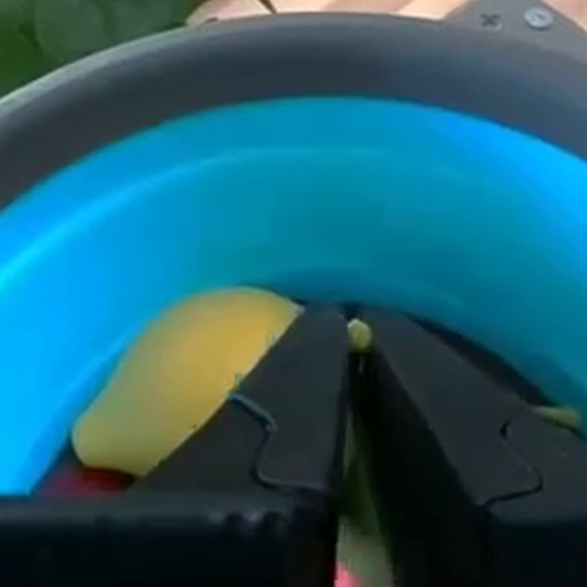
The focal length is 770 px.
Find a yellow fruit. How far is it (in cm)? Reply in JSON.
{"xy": [202, 344], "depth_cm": 16.1}
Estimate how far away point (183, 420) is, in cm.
15.6
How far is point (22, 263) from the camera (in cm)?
15.5
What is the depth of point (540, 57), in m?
0.15
